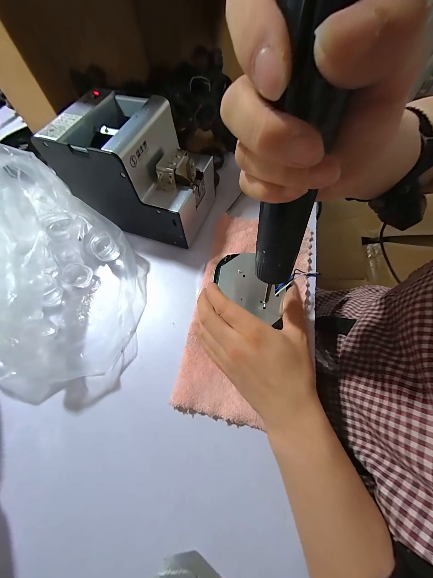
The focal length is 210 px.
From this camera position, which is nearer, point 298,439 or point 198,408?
point 298,439

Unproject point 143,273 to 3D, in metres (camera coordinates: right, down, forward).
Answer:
(-0.114, -0.024, 0.334)

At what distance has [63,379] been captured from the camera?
255 mm

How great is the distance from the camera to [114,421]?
37.9cm

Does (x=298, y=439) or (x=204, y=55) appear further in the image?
(x=204, y=55)

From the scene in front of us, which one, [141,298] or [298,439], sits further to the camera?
[141,298]

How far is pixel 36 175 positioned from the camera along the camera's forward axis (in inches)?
11.12

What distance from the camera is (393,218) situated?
0.22 m

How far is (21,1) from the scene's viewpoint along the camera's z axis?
0.38m

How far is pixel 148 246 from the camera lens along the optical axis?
0.35 m

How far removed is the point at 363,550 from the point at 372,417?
9.4cm

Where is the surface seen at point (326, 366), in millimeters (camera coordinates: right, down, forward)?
(164, 115, 318)

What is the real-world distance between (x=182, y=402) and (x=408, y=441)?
0.666 feet

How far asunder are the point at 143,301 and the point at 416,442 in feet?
1.04

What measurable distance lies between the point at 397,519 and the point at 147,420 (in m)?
0.38

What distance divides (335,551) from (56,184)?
1.576 ft

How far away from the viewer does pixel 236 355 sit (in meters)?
0.21

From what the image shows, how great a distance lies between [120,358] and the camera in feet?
0.90

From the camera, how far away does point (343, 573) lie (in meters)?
0.15

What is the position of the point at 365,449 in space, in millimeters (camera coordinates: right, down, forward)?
(147, 158, 211)

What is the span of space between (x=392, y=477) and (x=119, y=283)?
1.206 feet

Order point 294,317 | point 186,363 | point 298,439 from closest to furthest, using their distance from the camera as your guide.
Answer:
point 298,439, point 294,317, point 186,363

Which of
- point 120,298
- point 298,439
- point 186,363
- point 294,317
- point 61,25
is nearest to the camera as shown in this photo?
point 298,439
